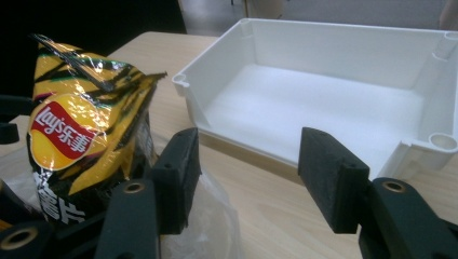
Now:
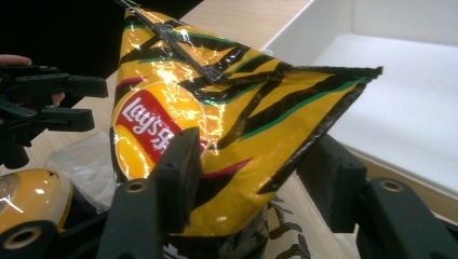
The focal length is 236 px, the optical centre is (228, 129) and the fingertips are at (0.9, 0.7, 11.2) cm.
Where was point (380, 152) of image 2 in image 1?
[258, 145]
